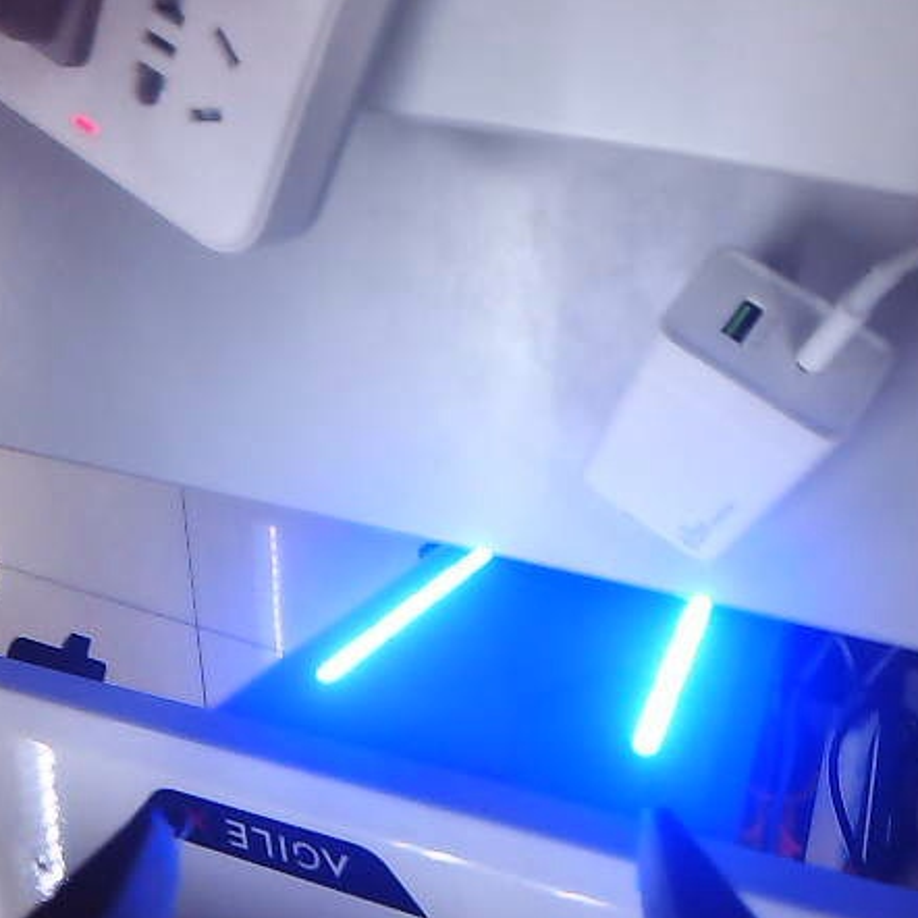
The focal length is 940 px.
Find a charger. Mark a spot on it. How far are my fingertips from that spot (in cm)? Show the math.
Where the fingertips would meet: at (407, 823), depth ≈ 9.6 cm
Charger: at (734, 406), depth ≈ 19.7 cm
Ahead = object depth - fingertip depth = 19.7 - 9.6 = 10.1 cm
Right of the fingertips ≈ 5.9 cm
Down from the fingertips ≈ -4.8 cm
Total distance = sqrt(ahead^2 + right^2 + down^2) = sqrt(10.1^2 + 5.9^2 + (-4.8)^2) = 12.6 cm
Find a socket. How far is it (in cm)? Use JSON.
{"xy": [217, 86], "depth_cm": 18.8}
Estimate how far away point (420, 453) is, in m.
0.304
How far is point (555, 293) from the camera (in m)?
0.265
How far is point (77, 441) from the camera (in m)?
0.368
